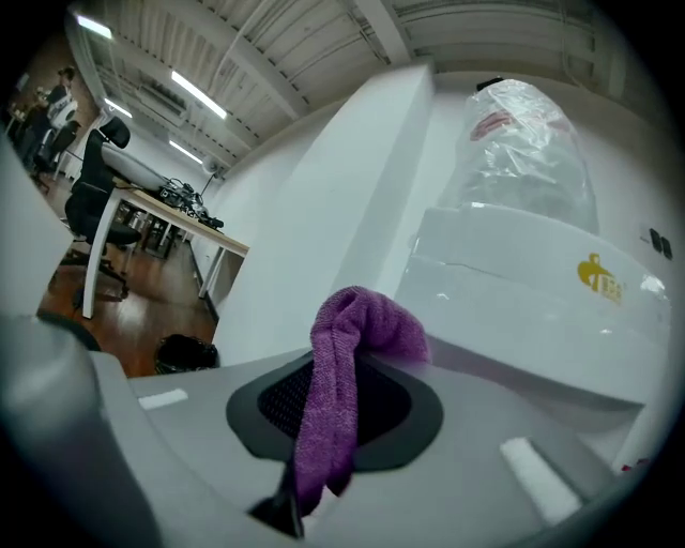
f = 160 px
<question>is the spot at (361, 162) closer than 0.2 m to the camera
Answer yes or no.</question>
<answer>No.</answer>
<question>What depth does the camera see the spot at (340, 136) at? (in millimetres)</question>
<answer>Roughly 616 mm.</answer>
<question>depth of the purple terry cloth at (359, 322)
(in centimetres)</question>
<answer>Roughly 9.4 cm.</answer>
